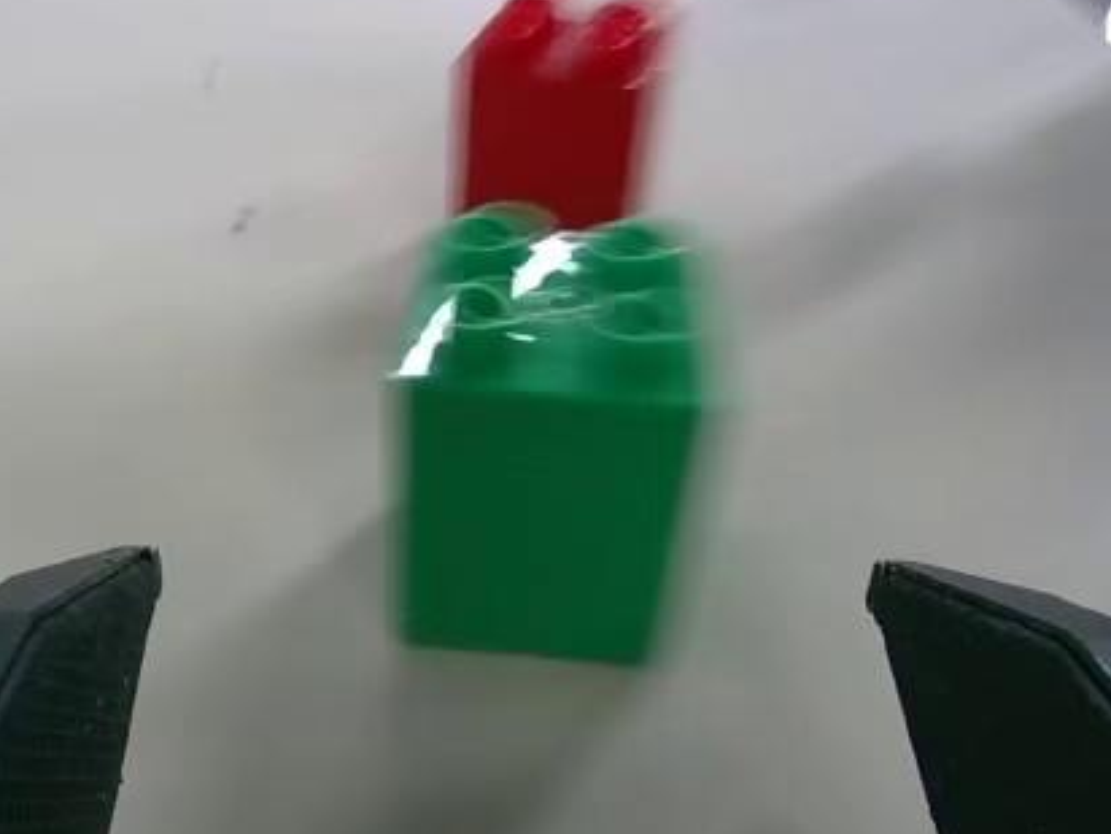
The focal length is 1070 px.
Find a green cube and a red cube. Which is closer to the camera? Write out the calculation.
Green cube: pixel (551, 433), depth ≈ 10.9 cm
Red cube: pixel (562, 98), depth ≈ 17.6 cm
Comparison: 10.9 < 17.6
Closer to the camera: green cube
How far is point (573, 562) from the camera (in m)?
0.118
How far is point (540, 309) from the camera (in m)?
0.119
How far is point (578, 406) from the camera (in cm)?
10.7
